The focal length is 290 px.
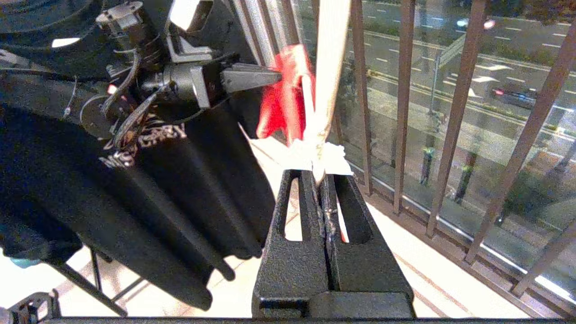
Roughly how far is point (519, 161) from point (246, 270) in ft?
3.795

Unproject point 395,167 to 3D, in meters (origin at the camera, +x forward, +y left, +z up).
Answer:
(0.923, -0.345, -0.008)

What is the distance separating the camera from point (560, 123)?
46.4 cm

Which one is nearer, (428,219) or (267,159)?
(428,219)

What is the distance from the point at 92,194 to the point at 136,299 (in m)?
1.240

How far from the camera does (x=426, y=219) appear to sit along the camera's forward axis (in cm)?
93.2

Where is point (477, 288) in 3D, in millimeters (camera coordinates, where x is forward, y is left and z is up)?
(801, -531, -343)

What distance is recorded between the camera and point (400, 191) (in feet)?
3.091

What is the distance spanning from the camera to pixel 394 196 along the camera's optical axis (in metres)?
0.956

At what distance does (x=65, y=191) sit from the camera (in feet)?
1.508

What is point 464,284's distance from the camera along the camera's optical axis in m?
0.819

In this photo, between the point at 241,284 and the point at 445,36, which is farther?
the point at 241,284

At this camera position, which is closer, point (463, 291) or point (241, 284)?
point (463, 291)

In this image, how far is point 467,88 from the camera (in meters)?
0.559

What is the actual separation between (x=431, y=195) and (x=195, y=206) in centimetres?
67.6

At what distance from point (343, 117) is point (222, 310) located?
40.20 inches

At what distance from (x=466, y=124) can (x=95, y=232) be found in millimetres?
755

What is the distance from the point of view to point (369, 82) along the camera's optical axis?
79.5 cm

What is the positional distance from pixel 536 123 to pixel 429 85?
0.213m

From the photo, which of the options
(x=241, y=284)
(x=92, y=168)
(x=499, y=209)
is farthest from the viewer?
(x=241, y=284)

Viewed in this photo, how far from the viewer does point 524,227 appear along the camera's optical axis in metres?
0.647

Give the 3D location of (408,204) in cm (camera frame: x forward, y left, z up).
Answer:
(97.3, -41.0, -13.2)

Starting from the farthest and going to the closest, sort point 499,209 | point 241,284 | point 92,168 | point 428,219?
point 241,284, point 428,219, point 499,209, point 92,168
